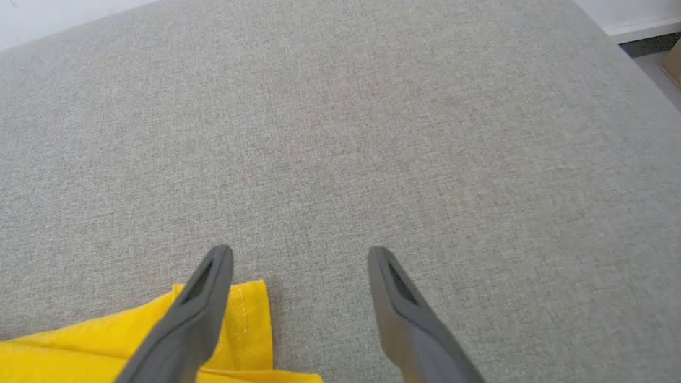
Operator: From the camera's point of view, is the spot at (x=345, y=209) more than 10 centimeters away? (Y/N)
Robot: Y.
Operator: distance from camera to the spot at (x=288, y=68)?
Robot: 25.6 centimeters.
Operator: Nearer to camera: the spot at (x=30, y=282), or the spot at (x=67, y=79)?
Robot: The spot at (x=30, y=282).
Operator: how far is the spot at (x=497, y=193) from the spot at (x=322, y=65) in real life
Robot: 14.3 centimeters.
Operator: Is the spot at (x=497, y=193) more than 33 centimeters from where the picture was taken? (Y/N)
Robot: N.
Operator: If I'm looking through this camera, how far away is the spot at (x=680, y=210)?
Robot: 19.6 centimeters.
